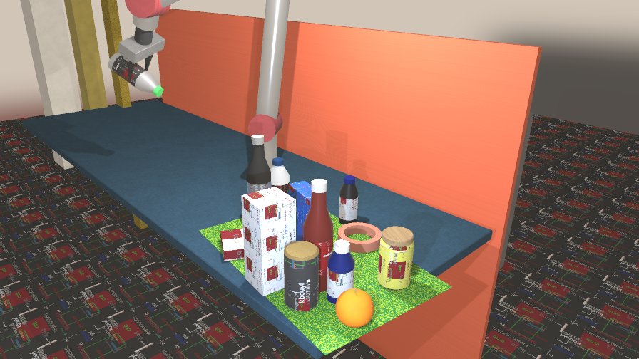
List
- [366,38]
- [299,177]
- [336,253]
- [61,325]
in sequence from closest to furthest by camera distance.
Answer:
[336,253] → [366,38] → [299,177] → [61,325]

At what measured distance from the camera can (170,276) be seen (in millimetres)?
2155

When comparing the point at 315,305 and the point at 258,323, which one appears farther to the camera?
the point at 258,323

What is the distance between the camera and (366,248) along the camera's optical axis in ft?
3.561

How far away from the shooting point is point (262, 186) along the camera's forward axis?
115.8cm

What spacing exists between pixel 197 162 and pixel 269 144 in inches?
14.80

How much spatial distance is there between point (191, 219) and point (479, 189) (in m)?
0.768

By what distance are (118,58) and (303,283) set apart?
909mm

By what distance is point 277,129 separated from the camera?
1.348 m

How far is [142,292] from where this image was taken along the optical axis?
203.8 cm

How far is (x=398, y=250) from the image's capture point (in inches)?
35.99

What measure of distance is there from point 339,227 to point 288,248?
0.351 meters

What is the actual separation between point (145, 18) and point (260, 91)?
1.130 ft

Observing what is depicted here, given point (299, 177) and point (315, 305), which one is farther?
point (299, 177)

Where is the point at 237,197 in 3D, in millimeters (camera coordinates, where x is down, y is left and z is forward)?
(53, 237, 1356)

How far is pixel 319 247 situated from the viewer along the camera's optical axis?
906 mm

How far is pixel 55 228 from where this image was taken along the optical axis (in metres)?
2.547

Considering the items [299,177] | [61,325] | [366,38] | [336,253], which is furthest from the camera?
[61,325]

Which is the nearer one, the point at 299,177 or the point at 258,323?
the point at 299,177

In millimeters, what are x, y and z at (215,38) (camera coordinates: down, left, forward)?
(-596, 439, 1976)

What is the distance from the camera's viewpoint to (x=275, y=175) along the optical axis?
1210mm

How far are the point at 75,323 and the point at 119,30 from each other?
4.279ft

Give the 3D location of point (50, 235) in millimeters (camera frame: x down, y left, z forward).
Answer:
(297, 1426, 2475)
